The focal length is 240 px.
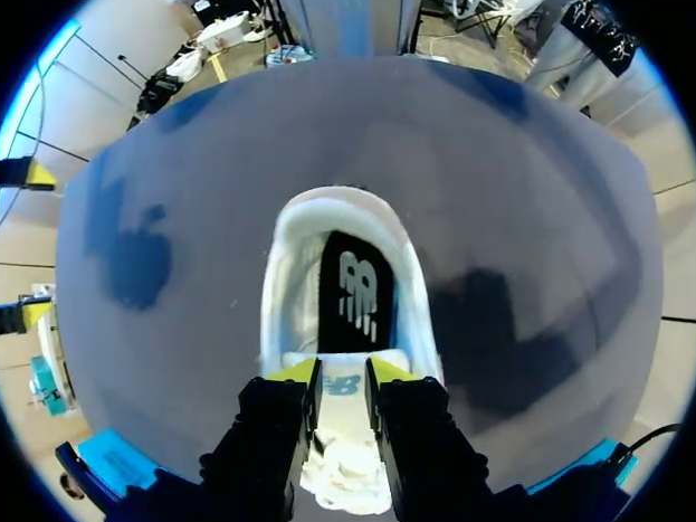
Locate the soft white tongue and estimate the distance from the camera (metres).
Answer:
[343,399], 0.106 metres

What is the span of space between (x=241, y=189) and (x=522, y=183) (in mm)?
295

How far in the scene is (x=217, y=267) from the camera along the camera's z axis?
0.690 feet

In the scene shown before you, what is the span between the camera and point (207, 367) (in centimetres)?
20.4

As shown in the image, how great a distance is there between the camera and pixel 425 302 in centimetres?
11.2

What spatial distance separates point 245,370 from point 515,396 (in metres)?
0.289

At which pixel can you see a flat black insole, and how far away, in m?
(352, 296), 0.155 m

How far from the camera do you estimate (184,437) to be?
0.200m

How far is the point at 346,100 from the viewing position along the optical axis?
0.214 meters

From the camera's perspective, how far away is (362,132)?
0.687 feet

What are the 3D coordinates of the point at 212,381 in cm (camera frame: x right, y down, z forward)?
(-14.7, 13.1, 20.2)

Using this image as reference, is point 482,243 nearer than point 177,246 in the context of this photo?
Yes

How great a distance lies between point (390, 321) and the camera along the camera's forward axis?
0.144m

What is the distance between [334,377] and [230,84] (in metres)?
0.364

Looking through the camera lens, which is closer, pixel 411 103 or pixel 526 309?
pixel 526 309

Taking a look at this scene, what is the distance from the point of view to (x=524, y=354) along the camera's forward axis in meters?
0.181

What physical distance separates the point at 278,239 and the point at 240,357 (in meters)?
0.152

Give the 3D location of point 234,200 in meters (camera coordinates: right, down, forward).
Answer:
(-0.115, -0.062, 0.214)
